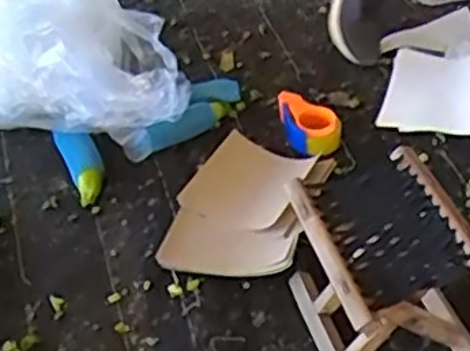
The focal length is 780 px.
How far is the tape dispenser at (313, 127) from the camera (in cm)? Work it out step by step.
Endpoints: (300, 95), (300, 155)
Actual size ≈ 11.8 cm
Size in the image = 155 - 95 = 60 px
Depth = focal length * actual size / size in the image = 780 * 11.8 / 60 = 153.4 cm
